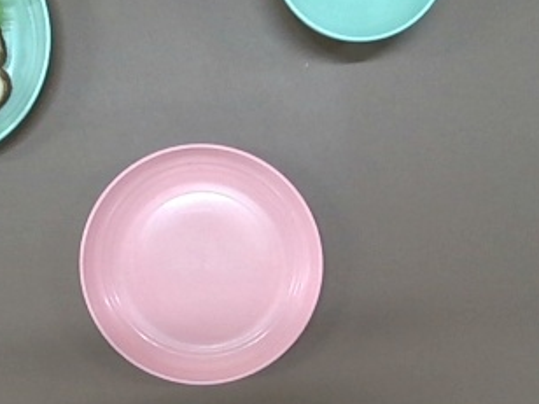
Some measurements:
How wide does the pink plate located at <202, 264> measure? [millimetres] No need to be exact. Use a full sentence.
The width of the pink plate located at <202, 264> is 199 mm.
